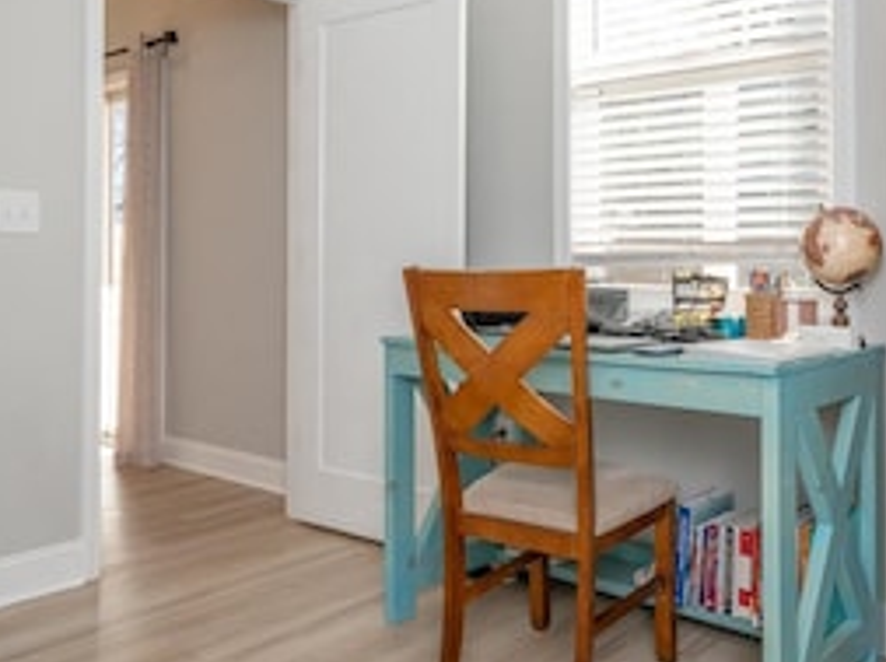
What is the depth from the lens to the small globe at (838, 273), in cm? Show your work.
Opposite edges: (842, 205), (842, 327)
Real size across the line of sight ≈ 30.1 cm
Apparent size = 327 - 205 = 122 px
Focal length ≈ 910 px
Depth = focal length · real size / apparent size = 910 · 30.1 / 122 = 224.5 cm
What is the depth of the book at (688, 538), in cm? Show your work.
Opposite edges: (727, 489), (680, 602)
Real size across the line of sight ≈ 32.2 cm
Apparent size = √((727 - 680)² + (602 - 489)²) = 122 px
Depth = focal length · real size / apparent size = 910 · 32.2 / 122 = 240.2 cm
